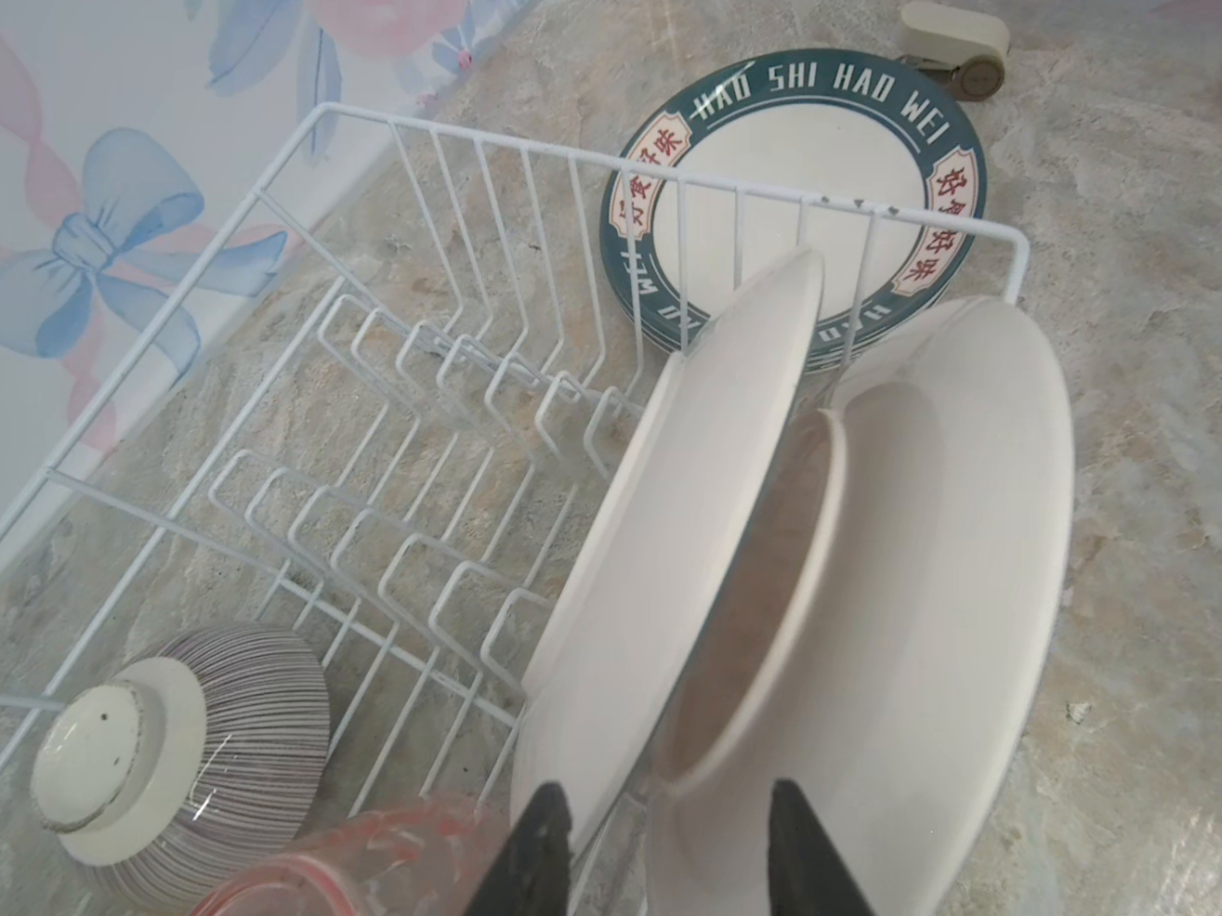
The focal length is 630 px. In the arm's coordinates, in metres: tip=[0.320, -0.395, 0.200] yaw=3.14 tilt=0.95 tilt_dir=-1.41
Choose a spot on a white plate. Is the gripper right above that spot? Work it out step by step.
White plate: at (894, 711)
Going straight down, the gripper lands at: (763, 802)
Error right in the image ~ 0.037 m
Error up in the image ~ 0.015 m
Image right, in the arm's axes = (cos(yaw), sin(yaw)) = (cos(3.14), sin(3.14)) = (-1.000, 0.002)
Image up, in the arm's axes = (-sin(yaw), cos(yaw)) = (-0.002, -1.000)
Move = error right * image right + error up * image up = 0.037 * (-1.000, 0.002) + 0.015 * (-0.002, -1.000) = (-0.037, -0.015) m
Goal = tip + move = (0.320, -0.395) + (-0.037, -0.015) = (0.283, -0.410) m
Length of the move = sqrt((-0.037)**2 + (-0.015)**2) = 0.040 m
Lined up (within 0.02 m)? 0.040 >= 0.02, so no
